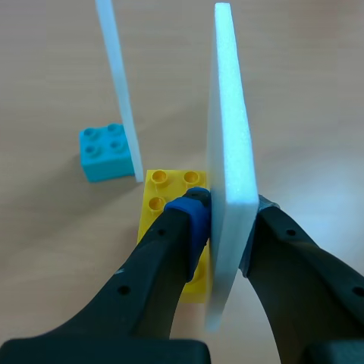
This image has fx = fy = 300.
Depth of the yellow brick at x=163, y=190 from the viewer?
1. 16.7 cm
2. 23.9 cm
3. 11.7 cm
1. 16.7 cm
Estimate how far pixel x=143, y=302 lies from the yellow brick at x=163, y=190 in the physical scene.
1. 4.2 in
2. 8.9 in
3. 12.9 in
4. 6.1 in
1. 4.2 in
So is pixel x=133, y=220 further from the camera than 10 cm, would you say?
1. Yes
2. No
1. Yes
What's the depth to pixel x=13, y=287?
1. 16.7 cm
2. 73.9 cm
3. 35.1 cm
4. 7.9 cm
1. 16.7 cm
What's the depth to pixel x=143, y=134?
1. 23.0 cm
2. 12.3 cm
1. 23.0 cm
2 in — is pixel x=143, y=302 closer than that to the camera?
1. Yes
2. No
2. No
